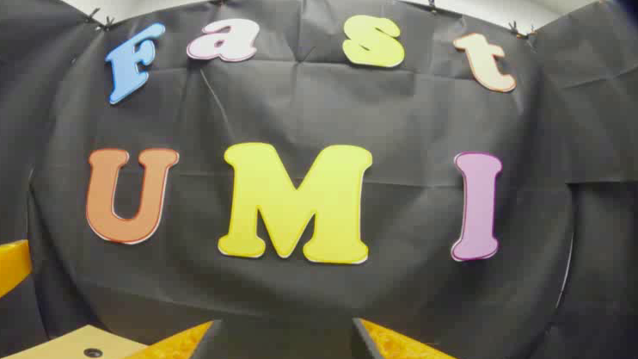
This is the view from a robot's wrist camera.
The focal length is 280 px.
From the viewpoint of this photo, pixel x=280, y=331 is 22in away.
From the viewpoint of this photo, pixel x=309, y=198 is 25in away.
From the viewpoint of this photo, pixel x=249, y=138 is 27in away.
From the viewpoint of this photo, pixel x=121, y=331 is 20in away.
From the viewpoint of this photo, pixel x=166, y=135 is 26in away.
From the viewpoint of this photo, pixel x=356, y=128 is 27in away.
